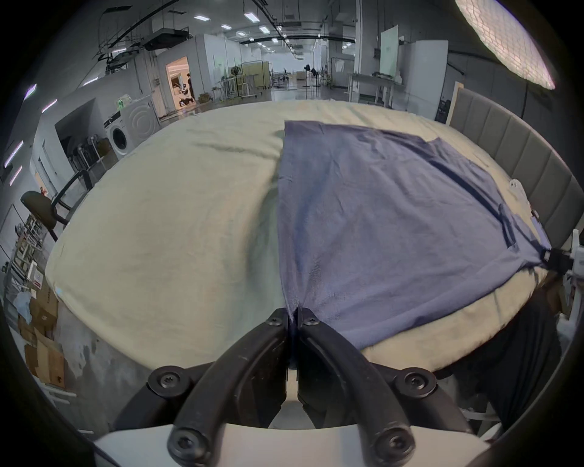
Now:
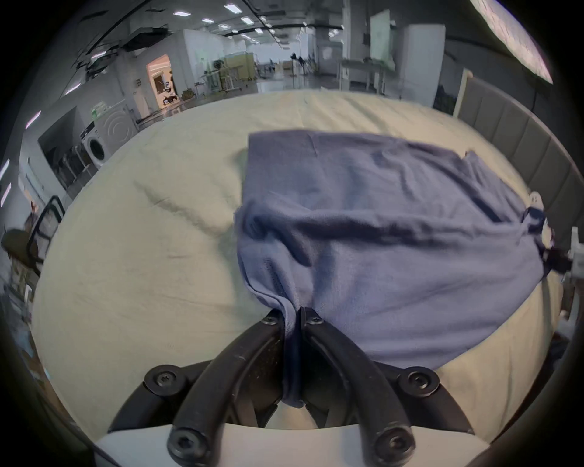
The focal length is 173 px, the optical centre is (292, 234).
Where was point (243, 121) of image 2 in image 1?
[276, 117]
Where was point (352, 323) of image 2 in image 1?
[348, 184]
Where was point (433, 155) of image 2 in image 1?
[405, 140]
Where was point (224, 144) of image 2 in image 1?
[268, 128]
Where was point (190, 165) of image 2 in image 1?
[246, 136]
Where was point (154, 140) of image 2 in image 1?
[198, 126]
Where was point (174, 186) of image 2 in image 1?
[239, 144]
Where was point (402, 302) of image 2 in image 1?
[373, 183]
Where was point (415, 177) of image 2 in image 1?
[387, 147]
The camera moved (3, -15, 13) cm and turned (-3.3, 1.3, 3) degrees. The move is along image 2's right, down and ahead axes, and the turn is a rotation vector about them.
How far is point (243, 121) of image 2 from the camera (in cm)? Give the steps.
Same point in image 1: (276, 117)
Lens distortion: too large to triangulate
Estimated depth ≈ 34.4 cm
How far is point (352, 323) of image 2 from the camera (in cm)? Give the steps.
Same point in image 1: (348, 184)
Lens distortion: too large to triangulate
Estimated depth ≈ 10.3 cm
